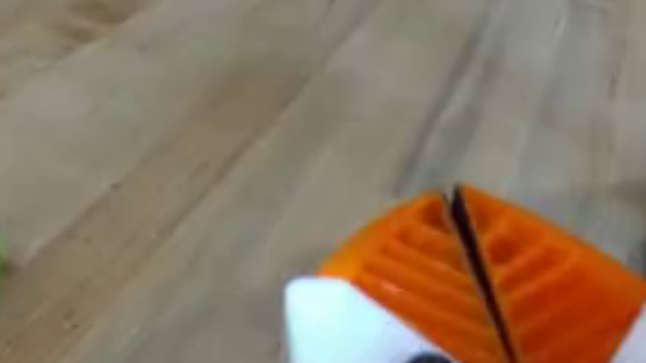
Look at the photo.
- Give the depth of the spot at [446, 95] relative to the camera.
- 0.586 meters
- Please tell me the depth of the spot at [109, 343] as seen from the camera.
- 0.344 meters
- Report the point-to-point distance between the spot at [315, 95] and the spot at [143, 294].
- 0.219 meters
- Which is nearer in depth, the spot at [321, 167] or the spot at [57, 359]?
- the spot at [57, 359]
- Distance of the spot at [315, 95] from the lens?
- 0.545 meters
- Give me the range from the camera to the spot at [143, 294].
- 0.370 meters
- depth of the spot at [269, 16]
- 0.621 meters
